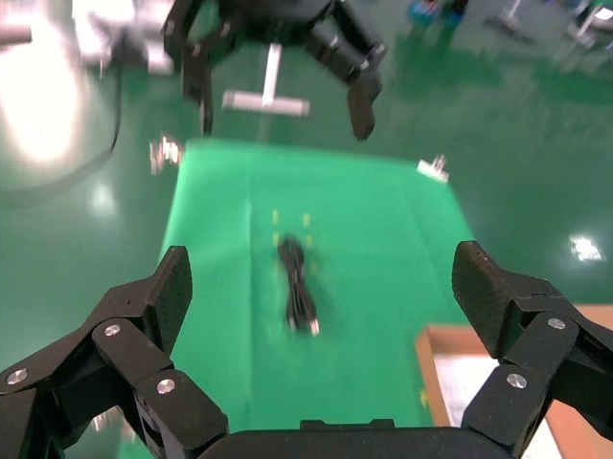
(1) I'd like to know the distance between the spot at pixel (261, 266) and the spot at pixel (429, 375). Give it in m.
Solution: 0.258 metres
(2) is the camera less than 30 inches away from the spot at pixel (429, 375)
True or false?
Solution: true
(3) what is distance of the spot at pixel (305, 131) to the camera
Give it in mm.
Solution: 719 millimetres
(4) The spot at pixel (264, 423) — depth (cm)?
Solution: 45.6 centimetres
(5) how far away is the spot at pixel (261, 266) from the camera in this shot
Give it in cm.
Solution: 55.5 centimetres
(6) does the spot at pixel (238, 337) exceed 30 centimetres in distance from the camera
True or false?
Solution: true
